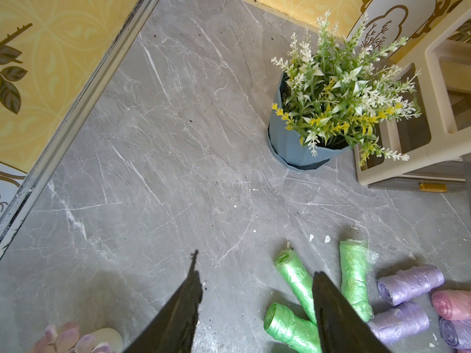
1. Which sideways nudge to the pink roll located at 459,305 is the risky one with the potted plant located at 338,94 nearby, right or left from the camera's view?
Left
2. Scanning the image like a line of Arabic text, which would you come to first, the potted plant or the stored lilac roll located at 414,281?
The stored lilac roll
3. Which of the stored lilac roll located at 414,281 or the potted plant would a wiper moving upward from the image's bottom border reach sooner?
The stored lilac roll
